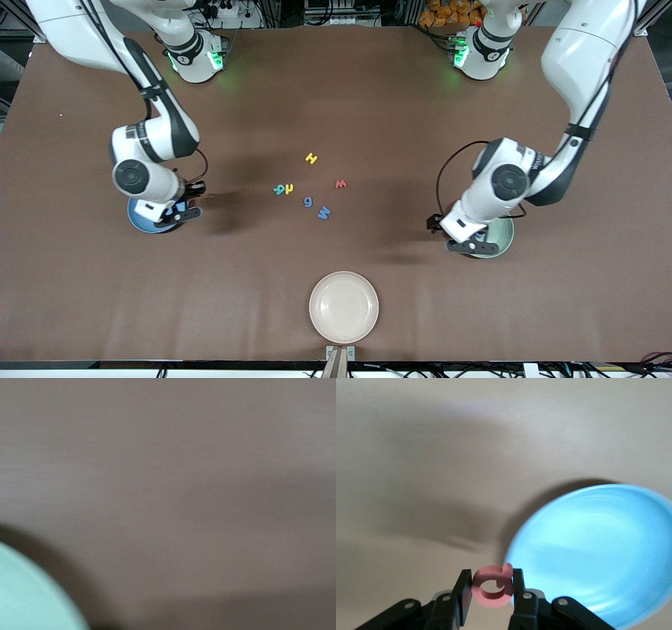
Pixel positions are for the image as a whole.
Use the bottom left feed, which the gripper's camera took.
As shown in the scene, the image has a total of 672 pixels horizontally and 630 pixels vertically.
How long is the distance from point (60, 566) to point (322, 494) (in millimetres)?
163

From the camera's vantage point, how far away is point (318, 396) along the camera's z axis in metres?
0.25

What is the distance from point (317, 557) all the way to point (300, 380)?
0.11m

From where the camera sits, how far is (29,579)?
241 mm

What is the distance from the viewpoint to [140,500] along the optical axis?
0.832 feet

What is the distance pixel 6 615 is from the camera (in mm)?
252

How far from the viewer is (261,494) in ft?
0.82

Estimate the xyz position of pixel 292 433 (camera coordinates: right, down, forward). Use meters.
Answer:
(0.074, -0.042, 0.249)

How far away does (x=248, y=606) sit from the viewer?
25.3 centimetres

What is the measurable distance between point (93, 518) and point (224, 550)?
0.08 metres

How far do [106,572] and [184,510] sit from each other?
2.37 inches

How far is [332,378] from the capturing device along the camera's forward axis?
248 millimetres

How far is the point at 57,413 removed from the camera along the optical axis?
10.04 inches

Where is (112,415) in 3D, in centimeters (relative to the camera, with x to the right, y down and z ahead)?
(-3.2, -5.1, 25.4)

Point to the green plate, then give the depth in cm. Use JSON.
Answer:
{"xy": [10, 588], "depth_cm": 24.9}
